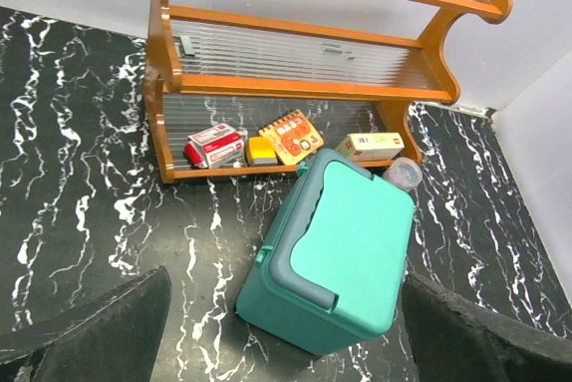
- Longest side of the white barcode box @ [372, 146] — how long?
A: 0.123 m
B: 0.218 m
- A: 0.123 m
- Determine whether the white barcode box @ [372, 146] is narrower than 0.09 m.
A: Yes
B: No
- A: Yes
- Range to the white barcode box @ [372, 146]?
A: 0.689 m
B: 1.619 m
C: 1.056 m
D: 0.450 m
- A: 0.689 m
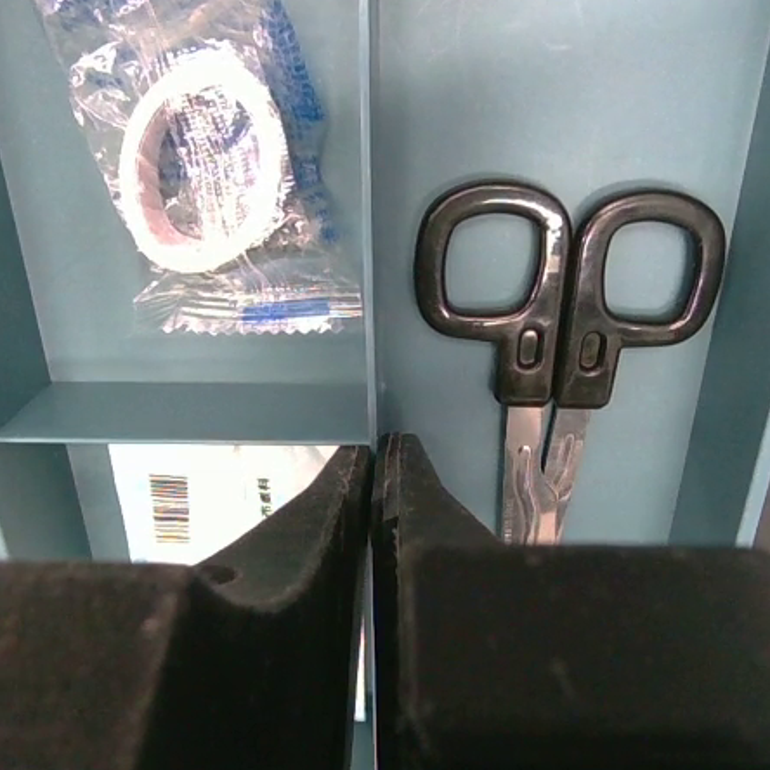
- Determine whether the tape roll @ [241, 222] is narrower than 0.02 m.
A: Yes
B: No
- B: No
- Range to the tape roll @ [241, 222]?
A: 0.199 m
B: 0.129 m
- B: 0.129 m
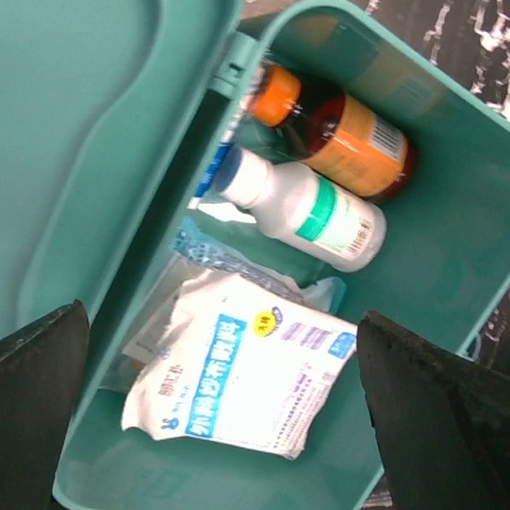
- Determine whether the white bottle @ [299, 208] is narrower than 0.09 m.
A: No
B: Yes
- B: Yes
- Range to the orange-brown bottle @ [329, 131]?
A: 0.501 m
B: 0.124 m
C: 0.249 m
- C: 0.249 m
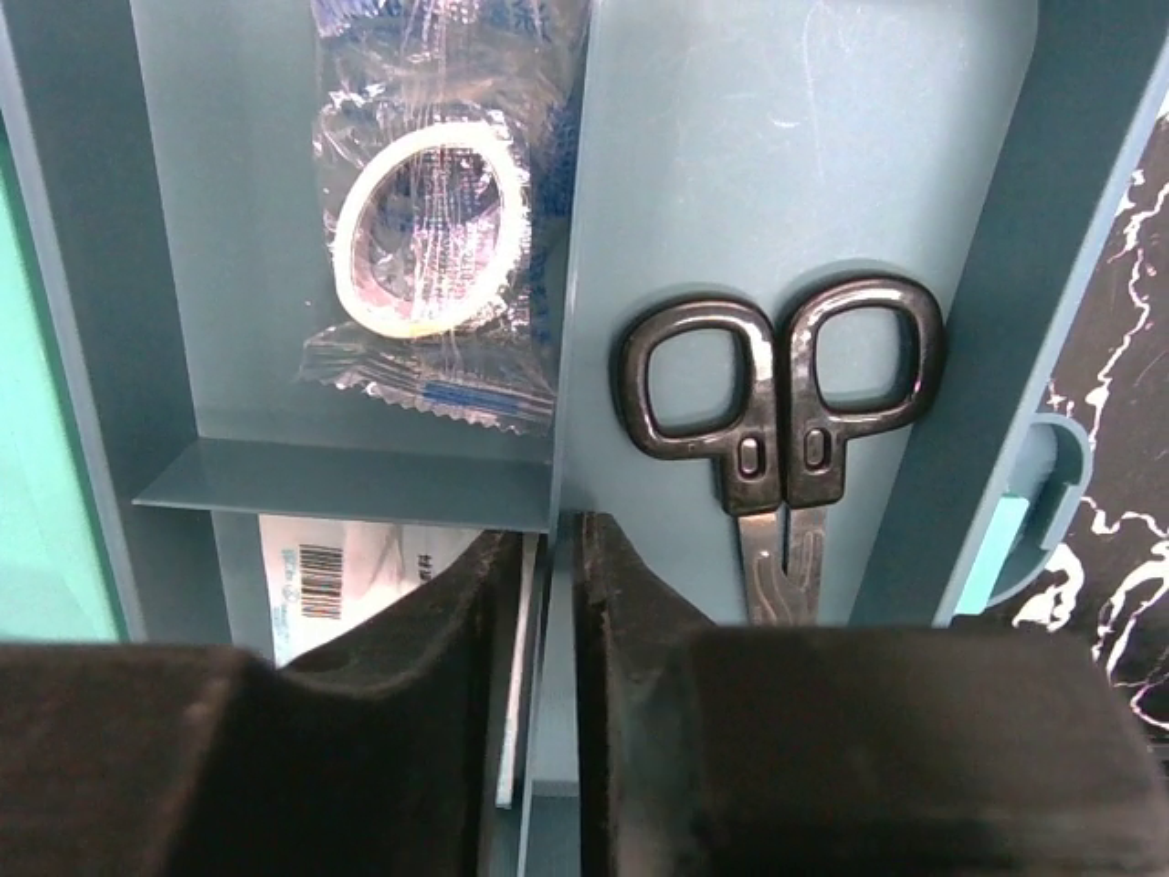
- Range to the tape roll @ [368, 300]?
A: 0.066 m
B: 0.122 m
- B: 0.122 m
